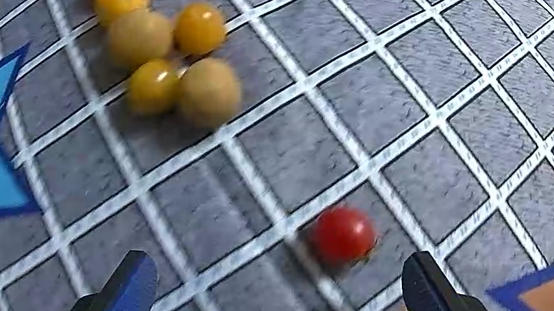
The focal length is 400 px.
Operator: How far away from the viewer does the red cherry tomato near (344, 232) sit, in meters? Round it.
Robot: 0.13 m
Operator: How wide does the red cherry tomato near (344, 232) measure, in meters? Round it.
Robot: 0.02 m
